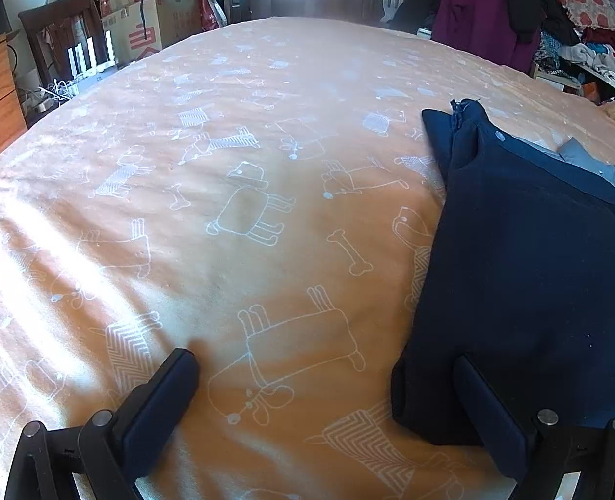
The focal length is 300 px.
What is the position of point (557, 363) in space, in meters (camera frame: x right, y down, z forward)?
(0.108, 0.048, 0.091)

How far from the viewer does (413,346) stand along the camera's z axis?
104 mm

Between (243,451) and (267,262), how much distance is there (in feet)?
0.269

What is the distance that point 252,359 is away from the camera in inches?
4.17

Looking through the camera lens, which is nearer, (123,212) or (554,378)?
(554,378)

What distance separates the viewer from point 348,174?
0.189 metres

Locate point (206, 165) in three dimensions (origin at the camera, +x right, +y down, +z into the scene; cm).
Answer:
(-6.8, -5.7, 19.2)

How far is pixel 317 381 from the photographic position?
0.331 ft

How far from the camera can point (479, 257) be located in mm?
126

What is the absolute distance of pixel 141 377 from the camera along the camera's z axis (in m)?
0.094

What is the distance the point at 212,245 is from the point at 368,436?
0.108 m

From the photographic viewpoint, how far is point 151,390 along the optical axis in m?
0.077

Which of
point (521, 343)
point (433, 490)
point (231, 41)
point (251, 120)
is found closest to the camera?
point (433, 490)

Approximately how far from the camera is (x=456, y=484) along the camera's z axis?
7.1 centimetres

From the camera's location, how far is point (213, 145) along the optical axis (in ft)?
0.693

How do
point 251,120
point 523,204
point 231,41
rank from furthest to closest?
point 231,41 > point 251,120 > point 523,204

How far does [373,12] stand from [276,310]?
202.0 cm

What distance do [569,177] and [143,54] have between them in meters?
1.602

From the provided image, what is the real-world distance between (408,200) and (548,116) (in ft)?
1.502

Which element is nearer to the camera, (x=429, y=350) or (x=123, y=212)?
(x=429, y=350)

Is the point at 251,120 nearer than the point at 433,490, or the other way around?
the point at 433,490

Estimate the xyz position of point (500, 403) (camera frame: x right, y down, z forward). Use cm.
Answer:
(5.3, 4.2, 6.3)

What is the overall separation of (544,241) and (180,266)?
191mm
